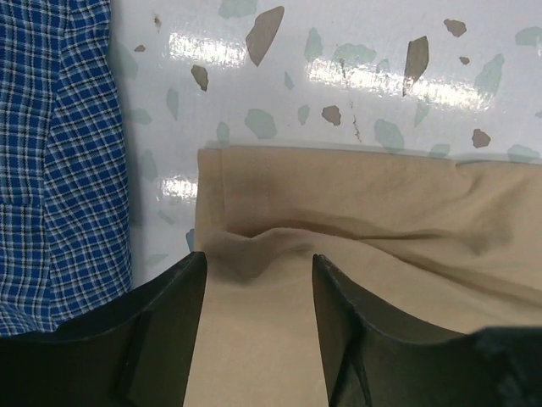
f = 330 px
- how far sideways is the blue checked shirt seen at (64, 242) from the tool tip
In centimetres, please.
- About 9.8 cm to the left.
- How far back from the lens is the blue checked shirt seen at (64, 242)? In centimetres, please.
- About 16.4 cm.
